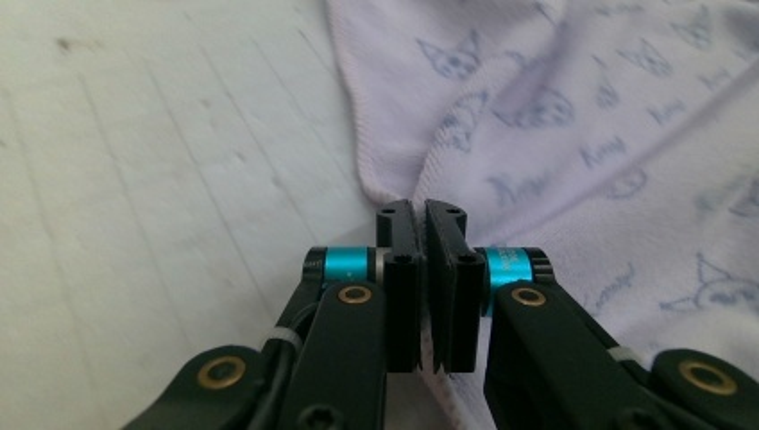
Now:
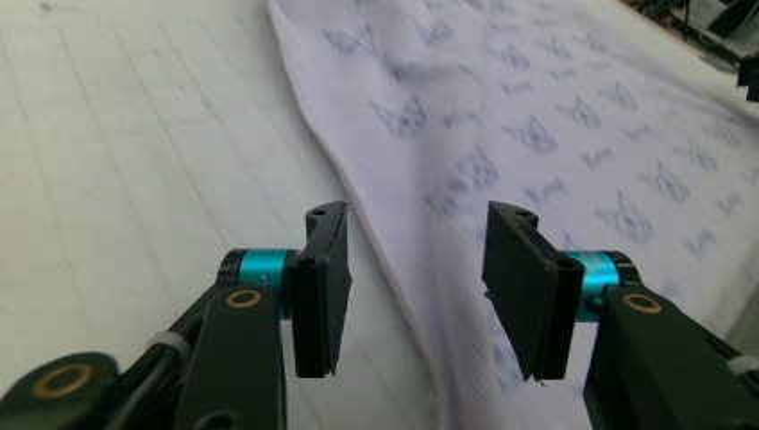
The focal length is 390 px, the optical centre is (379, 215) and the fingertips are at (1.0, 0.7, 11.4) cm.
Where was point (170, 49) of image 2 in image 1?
[224, 95]
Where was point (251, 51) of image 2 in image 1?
[324, 85]
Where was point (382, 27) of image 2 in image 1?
[490, 32]
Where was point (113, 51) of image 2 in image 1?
[151, 104]
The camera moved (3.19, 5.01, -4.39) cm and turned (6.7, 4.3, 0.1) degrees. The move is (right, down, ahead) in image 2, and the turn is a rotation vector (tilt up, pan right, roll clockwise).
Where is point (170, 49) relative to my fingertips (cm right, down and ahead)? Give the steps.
In image 1: (224, 95)
Lens distortion: small
With the camera's turn undone = (224, 95) rotated by (-6.7, -4.3, -0.1) degrees = (194, 141)
Parallax in y = 141 − 49 = 92 px
Pixels from centre = 141 − 215 = -74 px
Depth = (focal length × move down − pixels from centre × move ahead) ÷ parallax = (390 × 5.01 − (-74) × (-4.39)) ÷ 92 = (1953.9 − 324.86) ÷ 92 = 1629.04 ÷ 92 = 17.7 cm
Right of the camera = (x − centre x) × depth ÷ focal length = (170 − 379) × 17.7 ÷ 390 = -9.5 cm
Down from the camera = (y − centre y) × depth ÷ focal length = (49 − 215) × 17.7 ÷ 390 = -7.5 cm
Offset = (right, down, depth) − fingertips = (-9.5, -7.5, 17.7) − (1.0, 0.7, 11.4) = (-10.5, -8.2, 6.3) cm
Between the fingers? no
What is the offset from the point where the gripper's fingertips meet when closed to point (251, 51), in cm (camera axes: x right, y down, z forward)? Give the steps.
In image 1: (324, 85)
Lens distortion: small
With the camera's turn undone = (324, 85) rotated by (-6.7, -4.3, -0.1) degrees = (296, 133)
Parallax in y = 133 − 51 = 82 px
Pixels from centre = 133 − 215 = -82 px
Depth = (focal length × move down − pixels from centre × move ahead) ÷ parallax = (390 × 5.01 − (-82) × (-4.39)) ÷ 82 = (1953.9 − 359.98) ÷ 82 = 1593.92 ÷ 82 = 19.4 cm
Right of the camera = (x − centre x) × depth ÷ focal length = (251 − 379) × 19.4 ÷ 390 = -6.4 cm
Down from the camera = (y − centre y) × depth ÷ focal length = (51 − 215) × 19.4 ÷ 390 = -8.2 cm
Offset = (right, down, depth) − fingertips = (-6.4, -8.2, 19.4) − (1.0, 0.7, 11.4) = (-7.4, -8.9, 8.0) cm
Between the fingers? no
